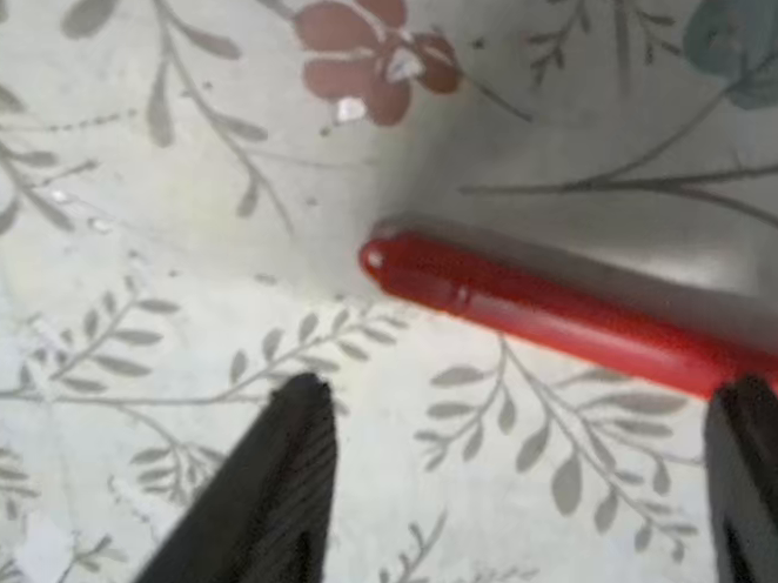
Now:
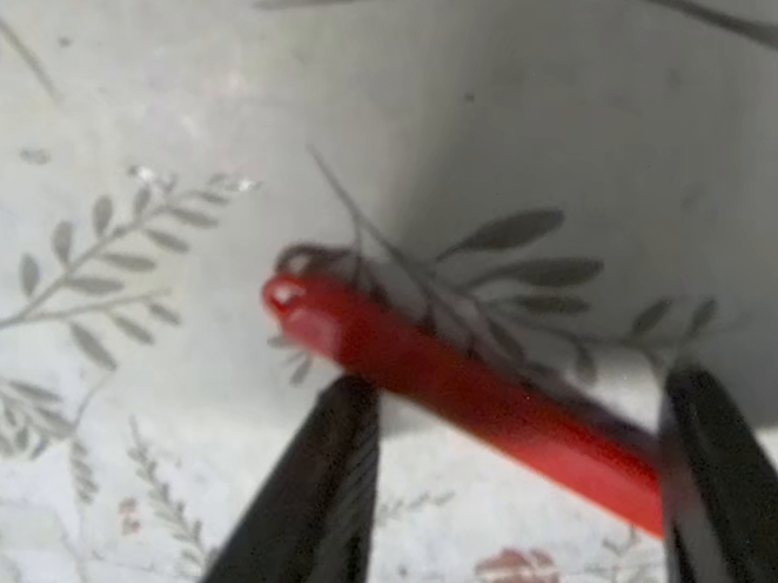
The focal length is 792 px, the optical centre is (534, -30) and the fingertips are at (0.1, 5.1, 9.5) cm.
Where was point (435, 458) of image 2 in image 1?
[528, 540]
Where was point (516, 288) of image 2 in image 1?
[617, 412]
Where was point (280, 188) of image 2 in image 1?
[449, 321]
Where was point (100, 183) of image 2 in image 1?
[312, 303]
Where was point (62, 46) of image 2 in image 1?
[309, 203]
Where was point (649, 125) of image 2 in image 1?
[740, 301]
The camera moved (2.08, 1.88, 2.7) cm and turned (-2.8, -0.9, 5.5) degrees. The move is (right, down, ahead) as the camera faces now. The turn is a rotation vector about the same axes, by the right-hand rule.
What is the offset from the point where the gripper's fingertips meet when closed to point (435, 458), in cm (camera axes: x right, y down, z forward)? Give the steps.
Match in image 1: (528, 540)
Lens distortion: small
Corrected for the turn = (528, 540) rotated by (2.8, 0.9, -5.5) degrees = (591, 481)
Disparity in x = 591 - 435 = 156 px
Pixels from centre = 591 - 534 = 57 px
Depth = (focal length · move right - pixels from centre · move ahead) / disparity = (792 · 2.08 - 57 · 2.7) / 156 = (1647.36 - 153.9) / 156 = 1493.46 / 156 = 9.6 cm
Right of the camera ≈ -1.2 cm
Down from the camera ≈ 5.5 cm
From the fingertips = (right, down, depth) - fingertips = (-1.2, 5.5, 9.6) - (0.1, 5.1, 9.5) = (-1.3, 0.4, 0.1) cm
Is that point where the fingertips would close? yes
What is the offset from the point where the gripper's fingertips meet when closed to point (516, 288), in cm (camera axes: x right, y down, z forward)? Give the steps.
Match in image 1: (617, 412)
Lens distortion: small
Corrected for the turn = (617, 412) rotated by (2.8, 0.9, -5.5) degrees = (667, 353)
Disparity in x = 667 - 516 = 151 px
Pixels from centre = 667 - 534 = 133 px
Depth = (focal length · move right - pixels from centre · move ahead) / disparity = (792 · 2.08 - 133 · 2.7) / 151 = (1647.36 - 359.1) / 151 = 1288.26 / 151 = 8.5 cm
Right of the camera ≈ -0.2 cm
Down from the camera ≈ 3.2 cm
From the fingertips = (right, down, depth) - fingertips = (-0.2, 3.2, 8.5) - (0.1, 5.1, 9.5) = (-0.3, -1.9, -1.0) cm
Is that point where the fingertips would close? no
